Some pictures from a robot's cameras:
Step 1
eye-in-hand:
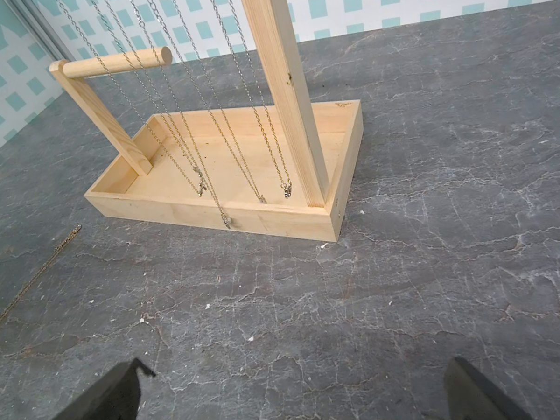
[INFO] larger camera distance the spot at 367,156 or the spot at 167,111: spot at 167,111
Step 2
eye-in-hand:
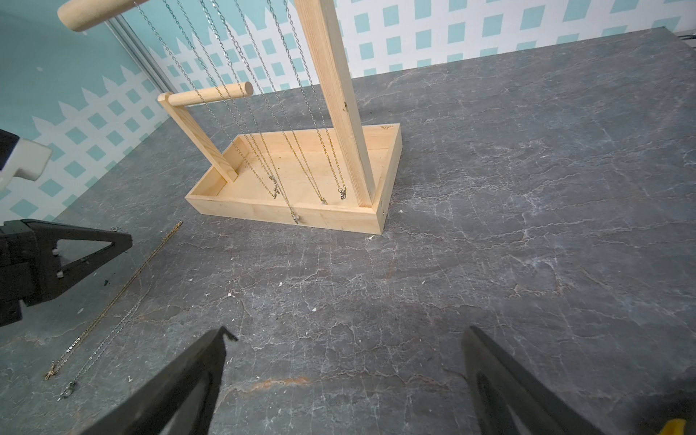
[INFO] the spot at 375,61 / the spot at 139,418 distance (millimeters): 632
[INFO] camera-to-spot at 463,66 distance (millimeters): 467
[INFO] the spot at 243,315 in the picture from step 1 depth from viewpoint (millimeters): 264
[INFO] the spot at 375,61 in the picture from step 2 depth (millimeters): 559
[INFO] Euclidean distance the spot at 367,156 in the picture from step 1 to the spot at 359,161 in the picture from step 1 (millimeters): 11
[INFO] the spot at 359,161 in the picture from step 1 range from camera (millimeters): 335
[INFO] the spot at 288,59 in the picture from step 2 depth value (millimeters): 617
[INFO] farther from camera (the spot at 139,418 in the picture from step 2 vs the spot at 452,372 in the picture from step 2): spot at 452,372 in the picture from step 2
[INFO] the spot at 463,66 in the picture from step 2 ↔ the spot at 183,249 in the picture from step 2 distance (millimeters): 571
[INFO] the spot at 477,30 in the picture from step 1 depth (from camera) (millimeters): 429
